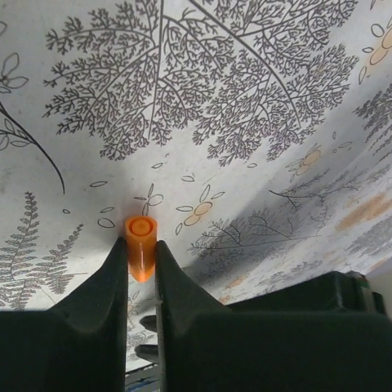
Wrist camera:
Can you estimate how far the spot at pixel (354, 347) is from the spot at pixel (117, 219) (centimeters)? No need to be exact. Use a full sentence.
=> The distance from the spot at pixel (117, 219) to the spot at pixel (354, 347) is 11 centimeters.
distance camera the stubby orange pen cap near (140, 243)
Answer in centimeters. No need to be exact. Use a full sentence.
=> Relative to the camera, the stubby orange pen cap near (140, 243) sits at a depth of 13 centimeters.
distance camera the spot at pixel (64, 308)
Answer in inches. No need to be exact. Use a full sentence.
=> Seen from the camera, the spot at pixel (64, 308) lies at a depth of 3 inches.
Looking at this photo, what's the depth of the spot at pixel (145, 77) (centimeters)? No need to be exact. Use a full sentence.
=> From the viewpoint of this photo, the spot at pixel (145, 77) is 9 centimeters away.
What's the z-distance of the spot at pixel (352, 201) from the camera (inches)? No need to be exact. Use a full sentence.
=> The distance between the lens and the spot at pixel (352, 201) is 11 inches.
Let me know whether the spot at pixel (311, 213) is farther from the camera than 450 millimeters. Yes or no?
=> No.
